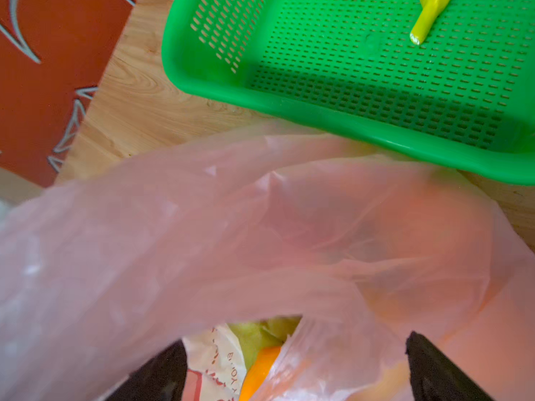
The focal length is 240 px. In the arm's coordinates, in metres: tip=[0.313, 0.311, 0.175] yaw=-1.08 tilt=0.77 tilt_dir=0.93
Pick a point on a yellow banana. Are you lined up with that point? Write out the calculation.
Yellow banana: pixel (425, 22)
Spot straight below the gripper: (356, 297)
Gap right in the image ≈ 0.082 m
Gap up in the image ≈ 0.243 m
Image right, in the arm's axes = (cos(yaw), sin(yaw)) = (cos(-1.08), sin(-1.08)) = (0.471, -0.882)
Image up, in the arm's axes = (-sin(yaw), cos(yaw)) = (0.882, 0.471)
Move = gap right × image right + gap up × image up = 0.082 × (0.471, -0.882) + 0.243 × (0.882, 0.471) = (0.253, 0.042) m
Goal = tip + move = (0.313, 0.311) + (0.253, 0.042) = (0.566, 0.353) m
Length of the move = √(0.253² + 0.042²) = 0.256 m
Lined up (within 0.02 m)? 0.256 ≥ 0.02, so no
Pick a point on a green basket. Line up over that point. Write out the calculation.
Green basket: pixel (333, 119)
Spot straight below the gripper: (356, 297)
Gap right in the image ≈ 0.005 m, after correcting for the viewing angle (in raw pixels, the point is left of the landing spot)
Gap up in the image ≈ 0.123 m
Image right, in the arm's axes = (cos(yaw), sin(yaw)) = (cos(-1.08), sin(-1.08)) = (0.471, -0.882)
Image up, in the arm's axes = (-sin(yaw), cos(yaw)) = (0.882, 0.471)
Move = gap right × image right + gap up × image up = 0.005 × (0.471, -0.882) + 0.123 × (0.882, 0.471) = (0.111, 0.054) m
Goal = tip + move = (0.313, 0.311) + (0.111, 0.054) = (0.424, 0.365) m
Length of the move = √(0.111² + 0.054²) = 0.123 m
Lined up already (within 0.02 m)? 0.123 ≥ 0.02, so no
